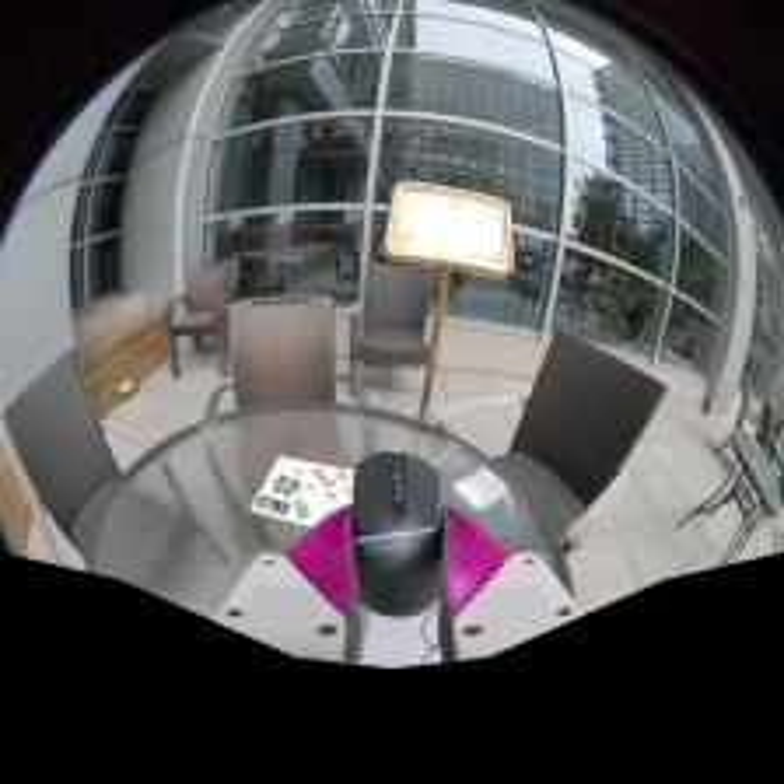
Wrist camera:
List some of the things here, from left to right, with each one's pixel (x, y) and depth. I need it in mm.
wicker patio chair: [211, 288], 2456 mm
wicker patio chair: [281, 348], 1319 mm
wicker patio chair: [390, 327], 2506 mm
gold sign stand: [432, 225], 915 mm
wicker patio chair: [586, 414], 959 mm

